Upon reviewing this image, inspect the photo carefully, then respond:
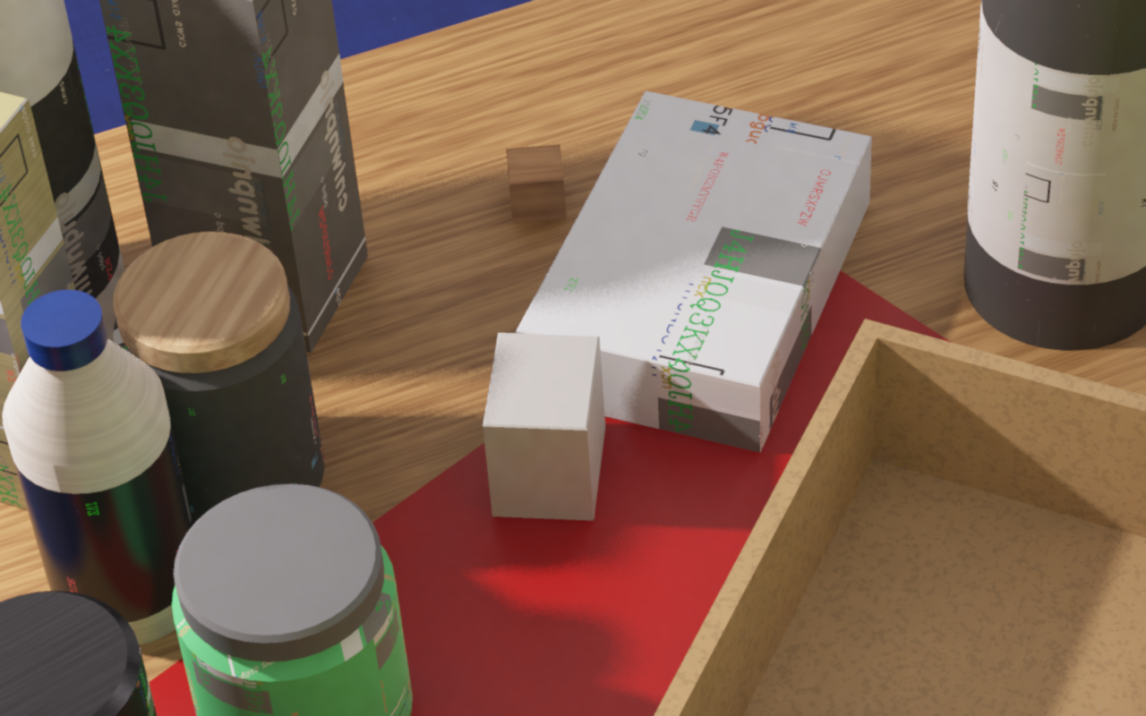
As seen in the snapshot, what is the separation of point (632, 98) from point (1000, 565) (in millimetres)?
335

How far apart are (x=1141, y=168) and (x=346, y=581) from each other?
37.5cm

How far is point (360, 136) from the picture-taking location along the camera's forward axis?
135.3 cm

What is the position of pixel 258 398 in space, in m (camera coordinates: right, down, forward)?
(-0.124, 0.016, 1.120)

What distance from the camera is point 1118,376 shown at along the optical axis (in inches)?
47.93

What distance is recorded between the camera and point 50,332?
3.430 feet

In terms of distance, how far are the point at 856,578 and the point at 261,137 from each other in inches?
11.89

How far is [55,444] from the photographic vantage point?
1.062 meters

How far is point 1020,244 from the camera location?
1.196m

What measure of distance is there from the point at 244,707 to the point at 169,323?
0.524 feet

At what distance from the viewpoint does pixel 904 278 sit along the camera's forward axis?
4.153 ft

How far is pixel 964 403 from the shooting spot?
1.140m

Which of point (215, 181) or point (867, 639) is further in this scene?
point (215, 181)

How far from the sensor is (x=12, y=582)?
3.830 ft

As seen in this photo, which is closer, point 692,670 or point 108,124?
point 692,670

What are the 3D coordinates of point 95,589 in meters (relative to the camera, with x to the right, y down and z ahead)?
(-0.188, 0.091, 1.115)

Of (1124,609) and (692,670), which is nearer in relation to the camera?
(692,670)
